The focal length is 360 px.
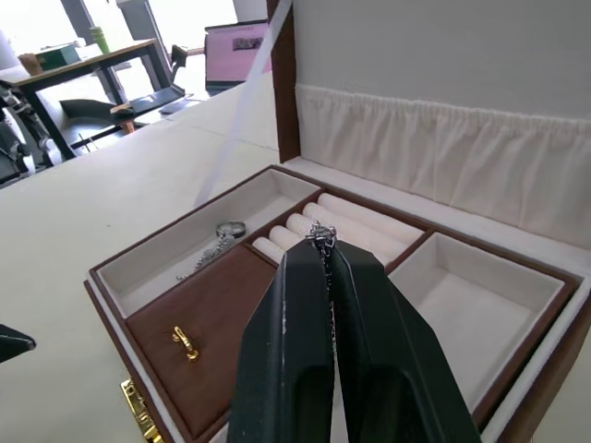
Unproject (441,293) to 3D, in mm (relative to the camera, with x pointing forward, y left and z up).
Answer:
(185, -76, -38)

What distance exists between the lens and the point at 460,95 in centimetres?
18.9

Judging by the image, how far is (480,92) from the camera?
0.18 m

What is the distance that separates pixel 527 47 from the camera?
6.25 inches

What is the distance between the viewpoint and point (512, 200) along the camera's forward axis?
0.19 meters

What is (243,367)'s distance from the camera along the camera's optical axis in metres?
0.06

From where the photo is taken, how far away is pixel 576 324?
0.14 meters

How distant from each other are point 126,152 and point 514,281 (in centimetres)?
57.5

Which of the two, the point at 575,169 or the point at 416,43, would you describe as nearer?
the point at 575,169

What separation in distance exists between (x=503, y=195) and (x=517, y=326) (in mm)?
67

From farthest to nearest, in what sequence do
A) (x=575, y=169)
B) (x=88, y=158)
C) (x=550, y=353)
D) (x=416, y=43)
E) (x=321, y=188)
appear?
(x=88, y=158), (x=321, y=188), (x=416, y=43), (x=575, y=169), (x=550, y=353)

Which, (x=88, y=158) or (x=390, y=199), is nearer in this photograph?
(x=390, y=199)

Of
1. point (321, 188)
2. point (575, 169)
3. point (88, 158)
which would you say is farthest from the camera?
point (88, 158)

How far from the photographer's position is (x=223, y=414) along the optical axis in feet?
0.45

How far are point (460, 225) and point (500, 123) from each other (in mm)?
58

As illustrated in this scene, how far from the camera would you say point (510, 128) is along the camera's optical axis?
0.17 meters

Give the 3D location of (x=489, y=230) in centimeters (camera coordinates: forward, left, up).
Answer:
(19.3, -10.5, -0.6)

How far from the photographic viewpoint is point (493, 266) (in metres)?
0.17

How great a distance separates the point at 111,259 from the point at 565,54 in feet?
0.88

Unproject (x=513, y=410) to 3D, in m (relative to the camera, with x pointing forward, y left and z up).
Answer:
(0.118, -0.073, -0.064)

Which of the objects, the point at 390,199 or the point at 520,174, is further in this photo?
the point at 390,199

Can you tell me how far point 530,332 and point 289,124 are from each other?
0.22 metres

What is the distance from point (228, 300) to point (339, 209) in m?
0.09
